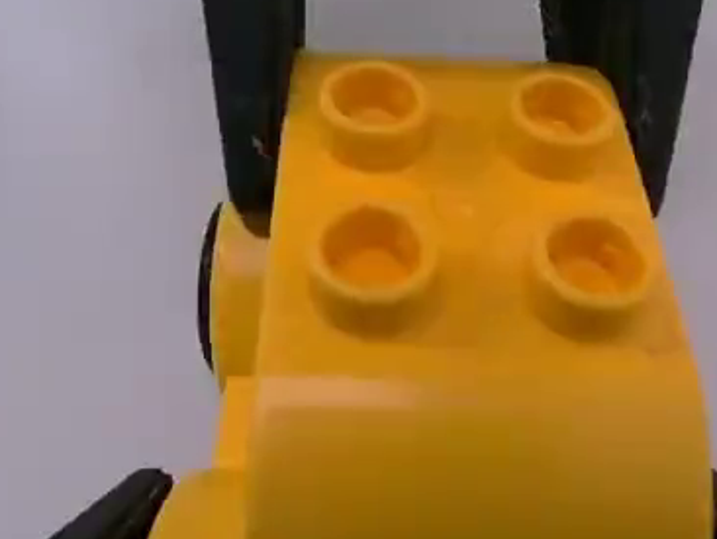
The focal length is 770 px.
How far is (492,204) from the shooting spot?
0.07 m

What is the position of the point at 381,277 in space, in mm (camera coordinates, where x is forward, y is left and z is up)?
(63, -2, -1)

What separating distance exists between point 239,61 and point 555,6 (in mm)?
50

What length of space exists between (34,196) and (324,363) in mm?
115

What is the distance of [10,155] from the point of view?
0.16 m

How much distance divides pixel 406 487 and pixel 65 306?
98mm

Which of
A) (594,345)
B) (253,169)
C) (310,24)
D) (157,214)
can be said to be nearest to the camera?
(594,345)

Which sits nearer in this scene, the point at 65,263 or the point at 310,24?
the point at 65,263

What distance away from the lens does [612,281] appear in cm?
6.3

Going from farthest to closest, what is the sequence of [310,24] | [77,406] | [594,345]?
[310,24] → [77,406] → [594,345]

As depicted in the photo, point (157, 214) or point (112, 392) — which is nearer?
point (112, 392)

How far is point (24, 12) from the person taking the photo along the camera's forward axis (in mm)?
188

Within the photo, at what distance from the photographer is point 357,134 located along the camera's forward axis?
68 mm

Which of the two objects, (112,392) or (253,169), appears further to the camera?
(112,392)

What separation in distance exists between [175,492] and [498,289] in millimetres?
44

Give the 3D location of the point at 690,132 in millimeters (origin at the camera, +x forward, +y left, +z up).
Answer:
(153, -69, 28)

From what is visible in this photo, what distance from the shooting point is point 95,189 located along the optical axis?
6.03 inches

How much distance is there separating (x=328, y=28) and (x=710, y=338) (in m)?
0.11

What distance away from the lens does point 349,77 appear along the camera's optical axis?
7.4cm

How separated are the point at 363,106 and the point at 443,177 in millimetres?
12

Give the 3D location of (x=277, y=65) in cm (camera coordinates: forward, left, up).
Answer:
(7.6, 0.8, 2.0)

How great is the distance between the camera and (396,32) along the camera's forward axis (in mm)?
176

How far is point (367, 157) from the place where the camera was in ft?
0.23
